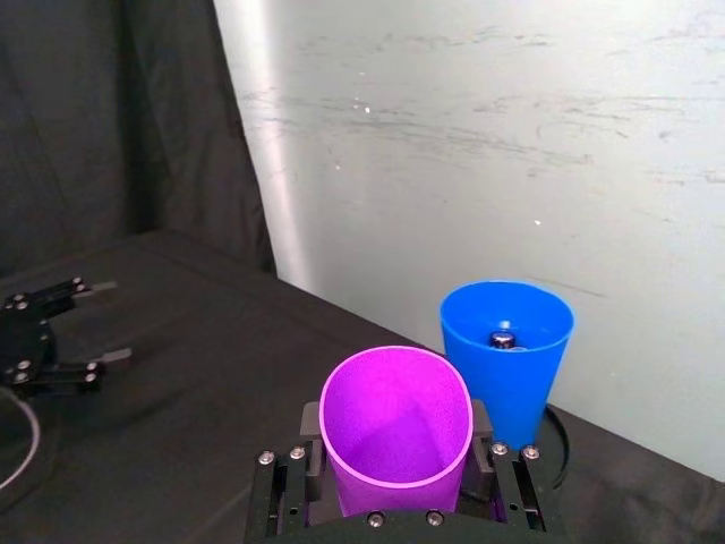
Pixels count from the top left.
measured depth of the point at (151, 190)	33.2 inches
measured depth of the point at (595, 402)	27.9 inches
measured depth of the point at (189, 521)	12.5 inches
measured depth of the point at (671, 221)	21.1 inches
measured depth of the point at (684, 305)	22.2 inches
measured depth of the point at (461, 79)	25.3 inches
